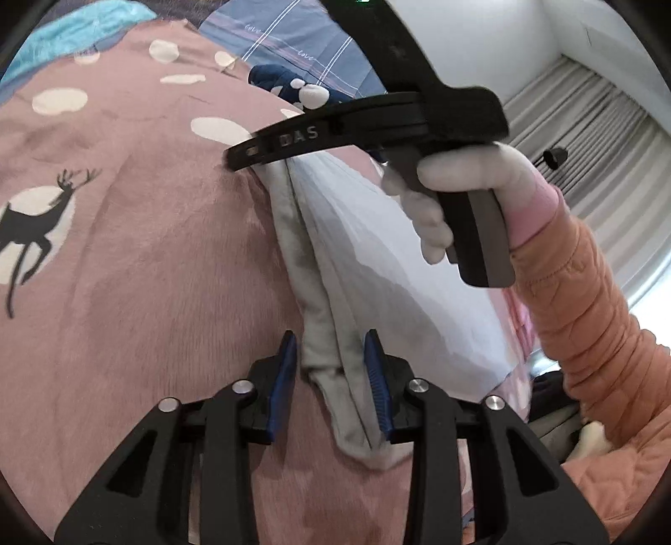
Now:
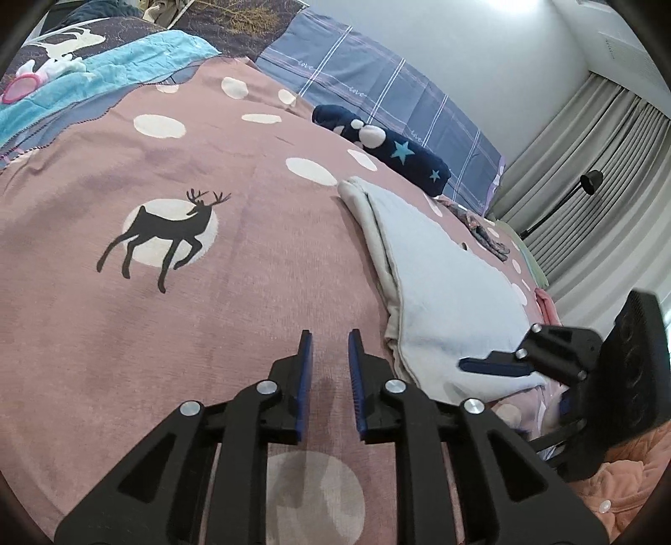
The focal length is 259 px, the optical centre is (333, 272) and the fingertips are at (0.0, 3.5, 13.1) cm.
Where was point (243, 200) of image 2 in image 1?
[113, 174]
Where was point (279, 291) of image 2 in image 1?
[138, 302]
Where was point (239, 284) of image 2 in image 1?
[88, 297]
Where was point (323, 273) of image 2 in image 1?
[201, 268]
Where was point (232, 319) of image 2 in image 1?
[76, 350]
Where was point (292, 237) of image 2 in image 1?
[171, 218]
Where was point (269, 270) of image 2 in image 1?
[131, 271]
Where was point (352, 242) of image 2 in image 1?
[256, 217]
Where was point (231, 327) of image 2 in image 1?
[76, 363]
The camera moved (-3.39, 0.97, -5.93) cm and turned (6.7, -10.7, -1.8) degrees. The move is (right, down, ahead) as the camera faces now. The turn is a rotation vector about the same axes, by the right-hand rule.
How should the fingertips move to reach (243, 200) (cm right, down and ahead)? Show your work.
In image 1: (113, 174)
Lens distortion: too large to triangulate
Depth: about 19.4 cm
Right of the camera: about -7.2 cm
Down from the camera: about -5.9 cm
Offset = (right, down, depth) - fingertips = (-7.2, -5.9, 19.4) - (0.0, 3.5, 13.1) = (-7.2, -9.4, 6.3) cm
If I closed now, would that point be between the fingertips? no
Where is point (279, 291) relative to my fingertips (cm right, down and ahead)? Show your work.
In image 1: (138, 302)
Lens distortion: too large to triangulate
Depth: about 15.7 cm
Right of the camera = (x - centre x) * depth / focal length = (279 - 333) * 15.7 / 259 = -3.3 cm
Down from the camera = (y - centre y) * depth / focal length = (291 - 272) * 15.7 / 259 = 1.2 cm
Offset = (right, down, depth) - fingertips = (-3.3, 1.2, 15.7) - (0.0, 3.5, 13.1) = (-3.3, -2.3, 2.6) cm
If I closed now, would that point be between the fingertips? no
